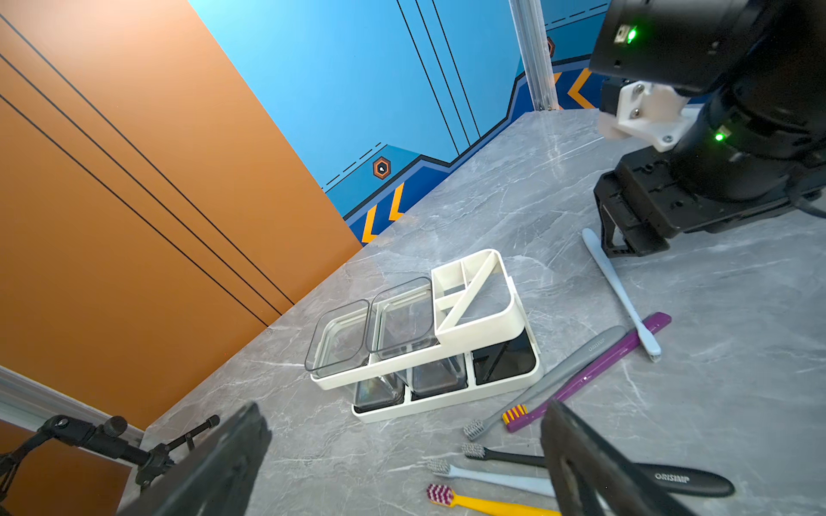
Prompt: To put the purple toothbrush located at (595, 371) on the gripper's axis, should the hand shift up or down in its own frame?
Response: Down

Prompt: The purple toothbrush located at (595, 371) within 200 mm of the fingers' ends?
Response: No

